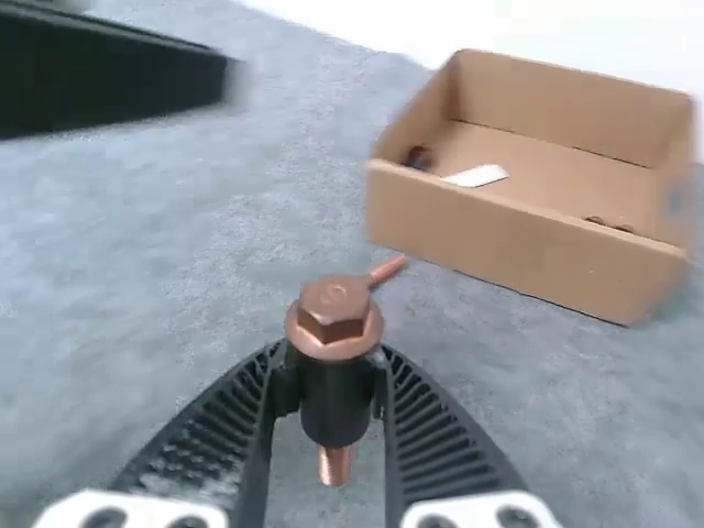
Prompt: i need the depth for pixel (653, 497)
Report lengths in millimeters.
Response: Pixel (653, 497) sits about 243 mm away.

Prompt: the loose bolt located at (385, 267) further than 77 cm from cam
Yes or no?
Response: No.

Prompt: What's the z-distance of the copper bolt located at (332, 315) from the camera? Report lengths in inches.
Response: Looks like 4.4 in.

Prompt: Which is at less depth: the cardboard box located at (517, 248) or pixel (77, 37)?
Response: Pixel (77, 37), it seems.

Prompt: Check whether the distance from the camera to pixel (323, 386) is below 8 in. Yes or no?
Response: Yes.

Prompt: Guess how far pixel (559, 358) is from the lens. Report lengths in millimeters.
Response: I'd say 295 mm.

